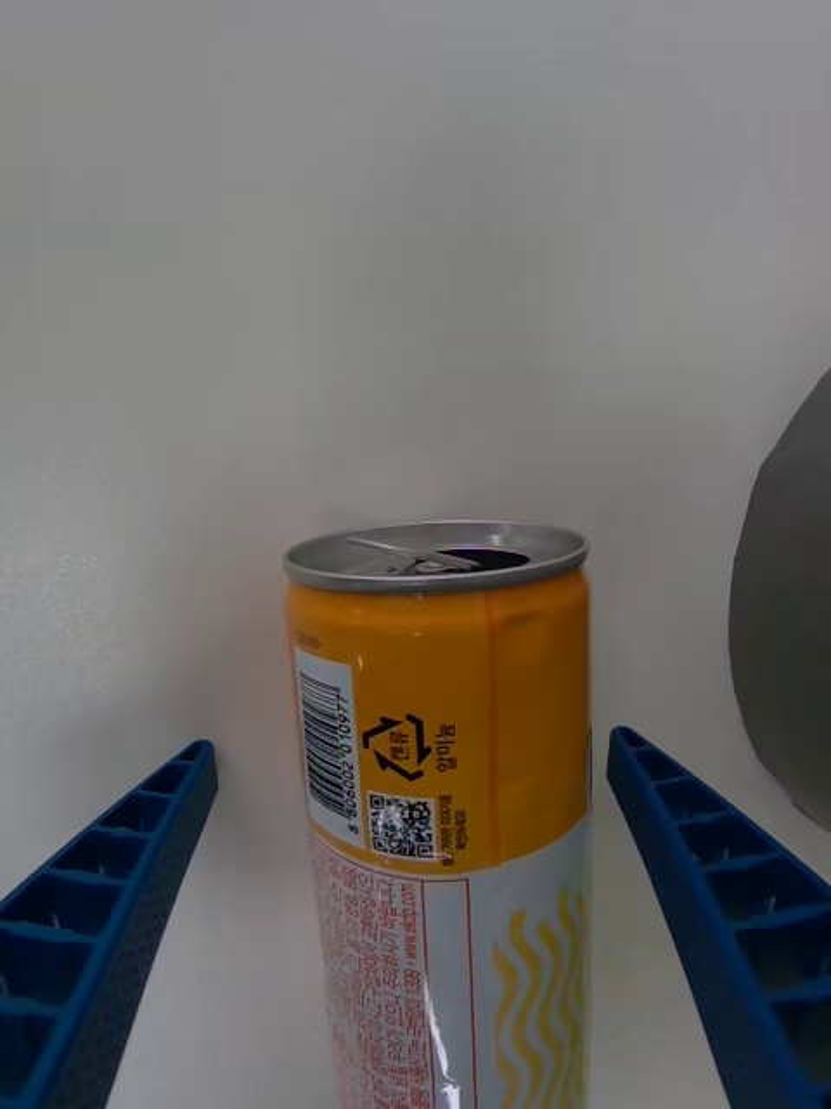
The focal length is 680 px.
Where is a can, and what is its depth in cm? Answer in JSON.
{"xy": [442, 714], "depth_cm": 9.7}
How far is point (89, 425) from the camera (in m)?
0.126
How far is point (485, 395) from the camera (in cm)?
14.4
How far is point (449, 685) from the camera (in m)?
0.096
